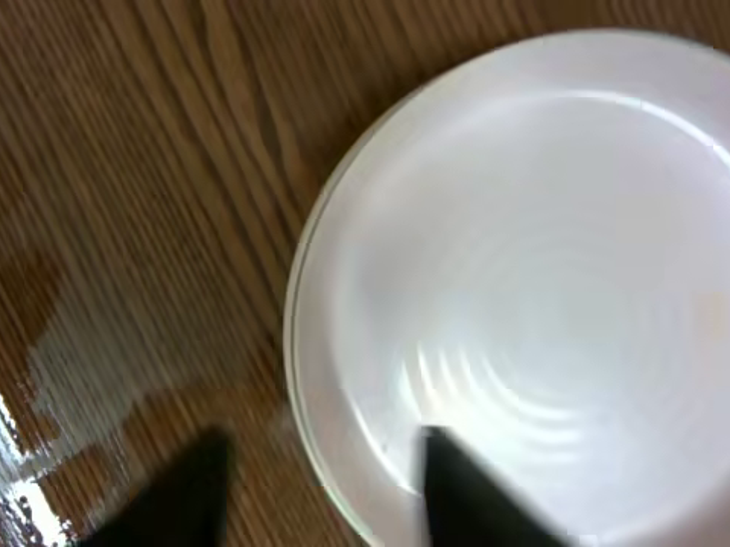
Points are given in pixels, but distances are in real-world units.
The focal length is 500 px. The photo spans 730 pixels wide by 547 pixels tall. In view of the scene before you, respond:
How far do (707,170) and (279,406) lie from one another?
6.75 inches

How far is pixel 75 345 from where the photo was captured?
158 millimetres

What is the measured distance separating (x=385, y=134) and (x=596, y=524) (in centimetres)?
15.8

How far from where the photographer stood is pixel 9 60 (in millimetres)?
148

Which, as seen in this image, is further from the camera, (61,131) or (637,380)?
(637,380)

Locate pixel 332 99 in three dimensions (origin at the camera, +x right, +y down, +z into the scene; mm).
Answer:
(-12, -60, 169)

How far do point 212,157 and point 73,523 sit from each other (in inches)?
5.31

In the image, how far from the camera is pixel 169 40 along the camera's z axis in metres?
0.157

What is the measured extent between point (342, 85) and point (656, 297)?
0.134 meters

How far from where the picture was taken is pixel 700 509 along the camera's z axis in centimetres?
18.8

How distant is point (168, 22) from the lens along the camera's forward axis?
0.514 ft

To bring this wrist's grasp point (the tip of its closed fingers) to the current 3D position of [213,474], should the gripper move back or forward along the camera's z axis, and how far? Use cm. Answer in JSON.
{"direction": "back", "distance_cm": 2.0}

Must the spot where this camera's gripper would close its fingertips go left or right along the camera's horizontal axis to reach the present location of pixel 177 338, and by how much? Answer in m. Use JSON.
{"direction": "left", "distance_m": 0.055}

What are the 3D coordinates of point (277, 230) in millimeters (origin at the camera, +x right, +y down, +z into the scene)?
(-30, -15, 168)

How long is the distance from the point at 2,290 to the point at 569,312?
19.3 centimetres

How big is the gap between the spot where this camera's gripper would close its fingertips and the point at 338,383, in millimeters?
69

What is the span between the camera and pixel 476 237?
0.557 ft

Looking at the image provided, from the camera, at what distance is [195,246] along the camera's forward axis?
16.4 centimetres

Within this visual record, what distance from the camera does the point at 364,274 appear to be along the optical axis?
165mm

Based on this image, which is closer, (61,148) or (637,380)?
(61,148)

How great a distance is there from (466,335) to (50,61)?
0.163 meters

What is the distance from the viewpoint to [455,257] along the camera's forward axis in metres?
0.169

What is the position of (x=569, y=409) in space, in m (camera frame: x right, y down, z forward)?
(0.071, 0.048, 0.179)

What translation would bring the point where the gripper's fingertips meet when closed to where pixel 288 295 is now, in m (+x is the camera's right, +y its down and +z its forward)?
(-0.017, -0.027, 0.069)
